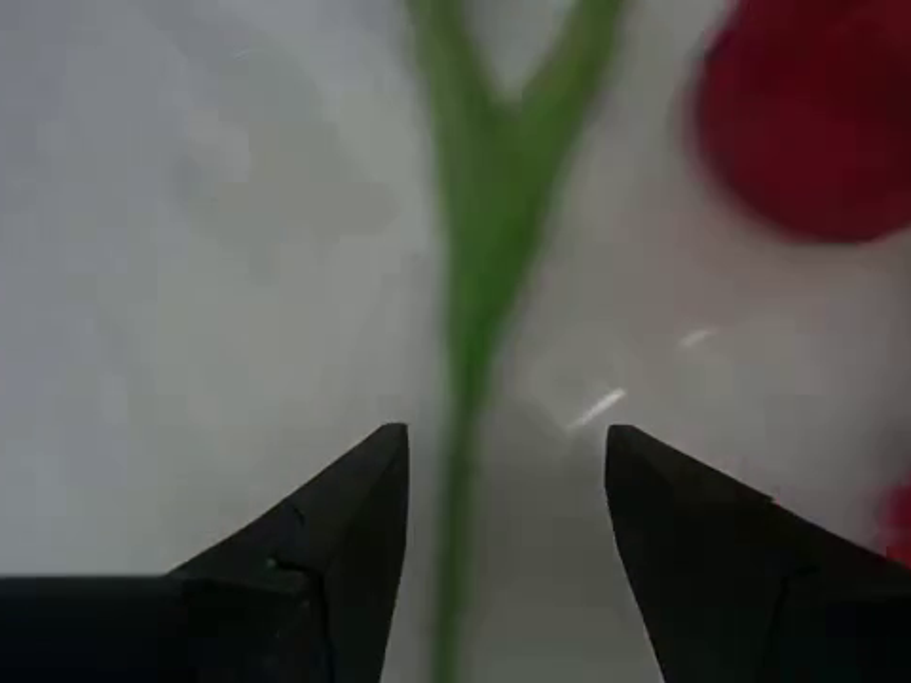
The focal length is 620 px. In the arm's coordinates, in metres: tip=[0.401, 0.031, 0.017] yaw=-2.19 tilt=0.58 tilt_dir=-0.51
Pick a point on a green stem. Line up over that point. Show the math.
Green stem: at (477, 325)
Where the gripper would land: (521, 458)
Error right in the picture ≈ -0.009 m
Error up in the picture ≈ 0.026 m
Picture right, in the arm's axes = (cos(yaw), sin(yaw)) = (cos(-2.19), sin(-2.19)) = (-0.580, -0.814)
Picture up, in the arm's axes = (-sin(yaw), cos(yaw)) = (0.814, -0.580)
Move = error right × picture right + error up × picture up = -0.009 × (-0.580, -0.814) + 0.026 × (0.814, -0.580) = (0.026, -0.008) m
Goal = tip + move = (0.401, 0.031) + (0.026, -0.008) = (0.427, 0.023) m
Distance to move = √(0.026² + (-0.008)²) = 0.027 m
Lined up already (within 0.02 m)? 0.027 ≥ 0.02, so no
